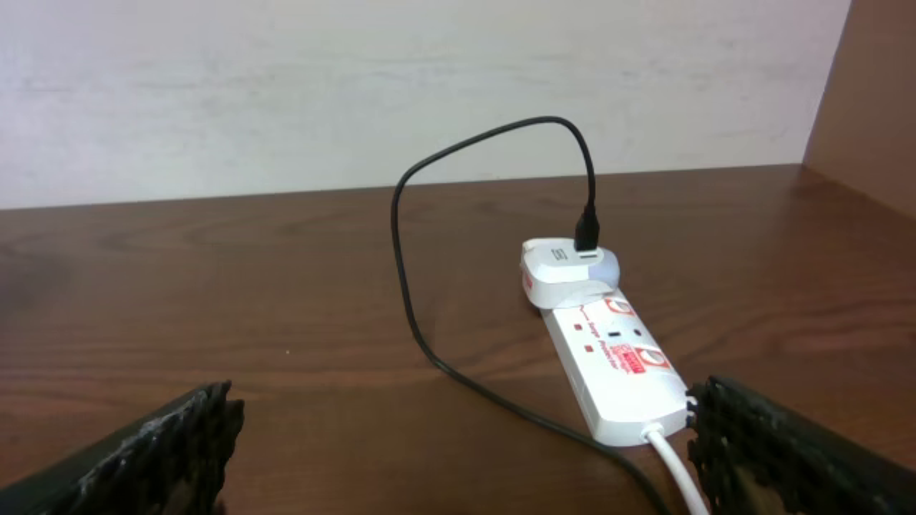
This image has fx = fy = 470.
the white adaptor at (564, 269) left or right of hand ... Right.
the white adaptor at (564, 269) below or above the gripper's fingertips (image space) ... Above.
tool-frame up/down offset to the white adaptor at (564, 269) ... 0.079 m down.
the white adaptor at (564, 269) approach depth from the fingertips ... 0.232 m.
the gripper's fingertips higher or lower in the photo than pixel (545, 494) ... Higher.
